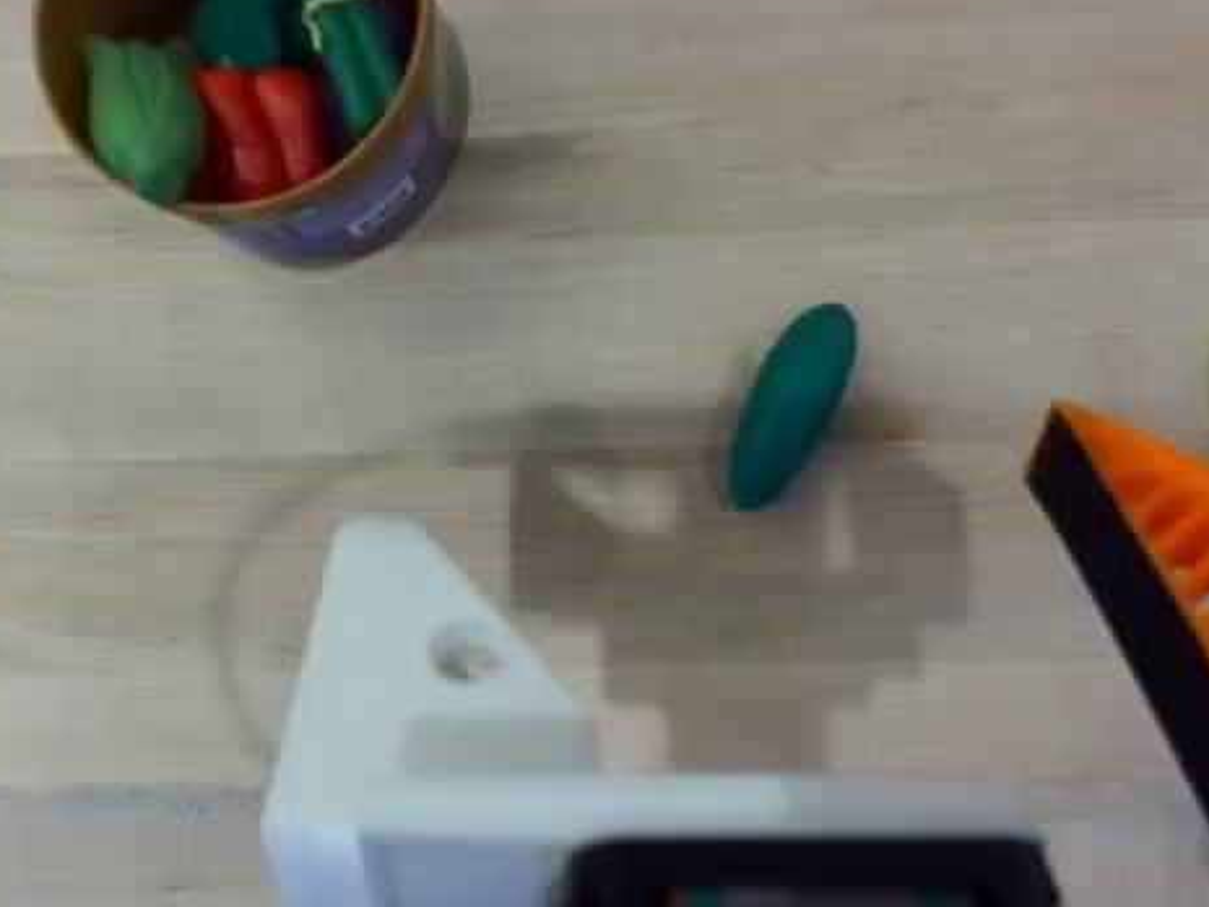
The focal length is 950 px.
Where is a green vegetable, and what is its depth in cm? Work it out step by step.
Location: (791, 404)
Endpoints: (741, 511), (836, 306)
Apparent span = √((836 - 741)² + (511 - 306)²) = 226 px
True span ≈ 9.1 cm
Distance = focal length × true span / apparent span = 950 × 9.1 / 226 = 38.3 cm
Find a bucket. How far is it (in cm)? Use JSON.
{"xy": [256, 102], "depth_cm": 35.2}
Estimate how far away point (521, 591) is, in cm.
40.5
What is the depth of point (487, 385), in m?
0.424
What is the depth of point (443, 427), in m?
0.421
